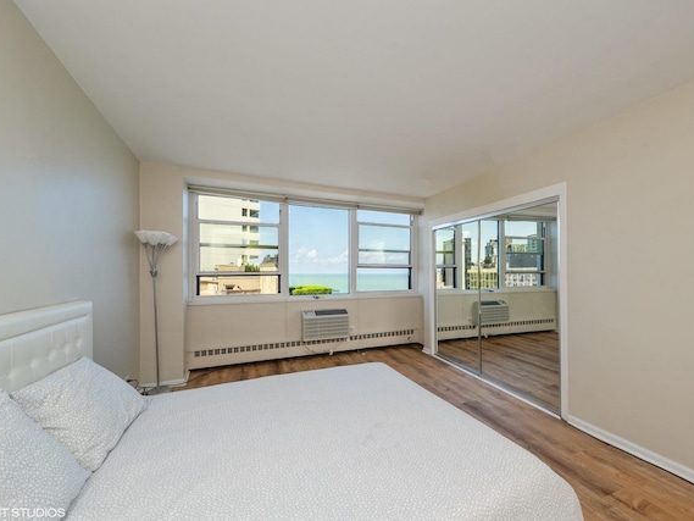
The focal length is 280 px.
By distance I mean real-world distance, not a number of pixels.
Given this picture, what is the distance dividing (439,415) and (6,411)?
1.74m

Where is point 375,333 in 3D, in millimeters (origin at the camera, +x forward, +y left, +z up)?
(4458, -463, -1173)

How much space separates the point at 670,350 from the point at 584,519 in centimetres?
120

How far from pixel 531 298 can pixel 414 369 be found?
181cm

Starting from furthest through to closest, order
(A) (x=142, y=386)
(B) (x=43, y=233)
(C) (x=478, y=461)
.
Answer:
1. (A) (x=142, y=386)
2. (B) (x=43, y=233)
3. (C) (x=478, y=461)

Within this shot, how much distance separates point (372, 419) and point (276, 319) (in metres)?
2.75

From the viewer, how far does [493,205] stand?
3076mm

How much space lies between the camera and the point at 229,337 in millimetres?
3691

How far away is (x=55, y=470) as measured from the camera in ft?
3.17

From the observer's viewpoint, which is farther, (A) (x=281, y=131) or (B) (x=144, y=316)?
(B) (x=144, y=316)

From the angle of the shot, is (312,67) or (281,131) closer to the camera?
(312,67)

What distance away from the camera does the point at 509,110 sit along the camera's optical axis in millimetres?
2004

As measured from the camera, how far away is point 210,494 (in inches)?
38.4

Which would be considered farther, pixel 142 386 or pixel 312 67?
pixel 142 386

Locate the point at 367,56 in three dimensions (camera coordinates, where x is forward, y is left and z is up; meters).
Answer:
(1.54, -0.12, 1.13)

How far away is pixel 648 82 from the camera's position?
1658 mm

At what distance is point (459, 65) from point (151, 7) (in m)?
1.56

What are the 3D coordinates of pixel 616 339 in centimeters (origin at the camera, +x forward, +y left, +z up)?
(201, -203, -59)

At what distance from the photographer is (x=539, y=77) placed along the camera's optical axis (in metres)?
1.65

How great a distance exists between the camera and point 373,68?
1631mm

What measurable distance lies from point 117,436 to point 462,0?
2469 millimetres

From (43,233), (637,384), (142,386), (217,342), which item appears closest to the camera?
(43,233)

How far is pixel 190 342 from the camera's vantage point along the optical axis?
3527mm
